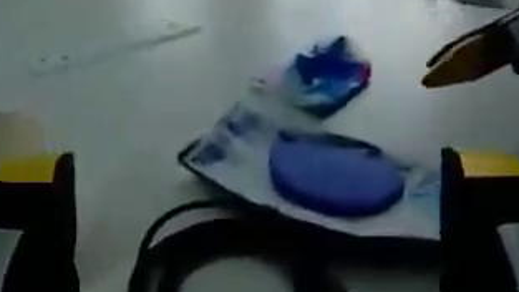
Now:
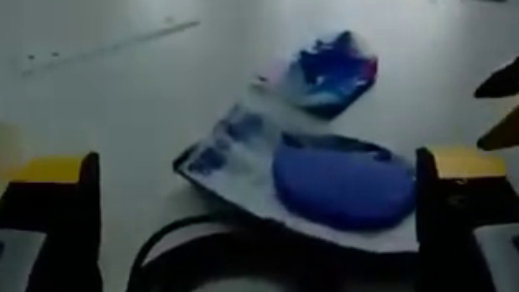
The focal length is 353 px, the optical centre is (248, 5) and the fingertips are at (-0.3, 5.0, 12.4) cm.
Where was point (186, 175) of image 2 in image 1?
[189, 166]
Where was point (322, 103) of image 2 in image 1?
[317, 103]
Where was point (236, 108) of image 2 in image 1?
[236, 107]
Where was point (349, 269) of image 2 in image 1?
[335, 251]
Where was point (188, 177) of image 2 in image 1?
[192, 168]
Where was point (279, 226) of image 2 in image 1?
[273, 212]
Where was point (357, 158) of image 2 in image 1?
[348, 153]
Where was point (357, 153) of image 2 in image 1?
[348, 149]
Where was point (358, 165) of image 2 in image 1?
[349, 159]
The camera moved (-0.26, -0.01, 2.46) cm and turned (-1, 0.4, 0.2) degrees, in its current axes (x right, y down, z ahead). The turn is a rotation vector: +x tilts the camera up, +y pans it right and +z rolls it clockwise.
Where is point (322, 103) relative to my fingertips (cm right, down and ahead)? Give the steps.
Match in image 1: (317, 103)
Lens distortion: small
With the camera's turn undone = (317, 103) rotated by (1, -0.4, -0.2) degrees = (314, 96)
Shift in x = 314 − 322 = -8 px, too small to triangulate
Depth by eye ≈ 32.7 cm
Right of the camera ≈ 7.1 cm
Down from the camera ≈ 9.5 cm
From the fingertips = (right, down, depth) − fingertips = (7.1, 9.5, 32.7) − (-0.3, 5.0, 12.4) = (7.4, 4.5, 20.3) cm
Between the fingers? no
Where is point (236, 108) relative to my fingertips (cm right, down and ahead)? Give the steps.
Match in image 1: (236, 107)
Lens distortion: small
With the camera's turn undone = (236, 107) rotated by (1, -0.4, -0.2) degrees = (234, 100)
Shift in y = 100 − 108 = -8 px, too small to triangulate
Depth by eye ≈ 29.1 cm
Right of the camera ≈ -1.0 cm
Down from the camera ≈ 8.8 cm
From the fingertips = (right, down, depth) − fingertips = (-1.0, 8.8, 29.1) − (-0.3, 5.0, 12.4) = (-0.7, 3.8, 16.7) cm
Between the fingers? no
